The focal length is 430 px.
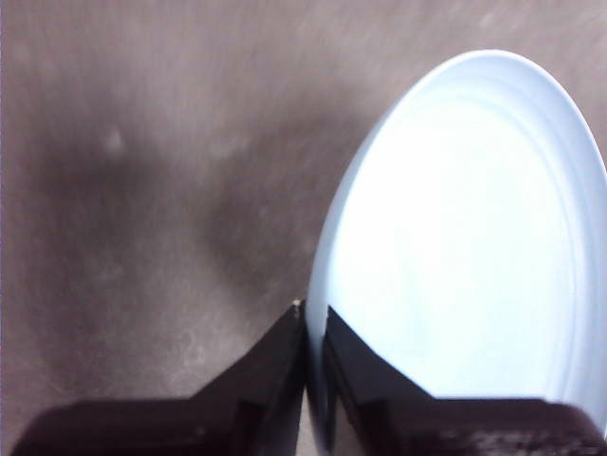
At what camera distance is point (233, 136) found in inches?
12.84

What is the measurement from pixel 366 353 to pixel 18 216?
256 millimetres

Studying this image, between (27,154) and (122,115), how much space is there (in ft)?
0.211

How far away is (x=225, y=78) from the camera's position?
33.8 cm

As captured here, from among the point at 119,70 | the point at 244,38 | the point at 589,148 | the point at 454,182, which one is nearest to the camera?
the point at 454,182

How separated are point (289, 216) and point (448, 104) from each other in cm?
16.4

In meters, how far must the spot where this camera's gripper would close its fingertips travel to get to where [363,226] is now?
0.042

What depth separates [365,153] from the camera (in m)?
0.140

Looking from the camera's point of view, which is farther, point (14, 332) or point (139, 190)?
point (139, 190)

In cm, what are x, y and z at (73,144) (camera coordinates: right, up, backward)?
(-15.7, 5.5, -28.7)

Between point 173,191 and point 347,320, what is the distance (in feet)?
0.630

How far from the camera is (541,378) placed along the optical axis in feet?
0.712

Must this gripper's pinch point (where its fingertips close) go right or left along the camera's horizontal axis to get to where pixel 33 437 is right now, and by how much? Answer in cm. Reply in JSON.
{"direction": "left", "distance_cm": 3.4}

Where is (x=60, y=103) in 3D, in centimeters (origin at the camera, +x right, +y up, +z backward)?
(-16.9, 8.5, -29.2)

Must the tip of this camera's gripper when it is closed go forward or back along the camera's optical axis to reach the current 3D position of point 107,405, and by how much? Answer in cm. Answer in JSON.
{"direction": "back", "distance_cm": 7.6}

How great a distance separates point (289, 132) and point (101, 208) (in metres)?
0.149

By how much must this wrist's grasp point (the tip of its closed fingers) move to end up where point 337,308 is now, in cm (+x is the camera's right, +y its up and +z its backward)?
(0.9, 0.0, -1.5)

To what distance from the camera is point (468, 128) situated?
0.619ft

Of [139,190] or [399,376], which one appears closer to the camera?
[399,376]

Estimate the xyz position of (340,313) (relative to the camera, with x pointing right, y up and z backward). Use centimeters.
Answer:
(1.0, -2.9, -14.9)

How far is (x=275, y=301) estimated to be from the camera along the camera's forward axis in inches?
11.63

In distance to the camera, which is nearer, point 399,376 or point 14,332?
point 399,376

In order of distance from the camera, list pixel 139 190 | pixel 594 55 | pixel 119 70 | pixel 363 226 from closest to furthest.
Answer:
1. pixel 363 226
2. pixel 139 190
3. pixel 119 70
4. pixel 594 55

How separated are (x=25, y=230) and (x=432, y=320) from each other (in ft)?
0.791

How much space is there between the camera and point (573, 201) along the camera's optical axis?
225 millimetres

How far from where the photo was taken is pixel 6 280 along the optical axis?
9.90 inches

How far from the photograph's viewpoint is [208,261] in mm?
291
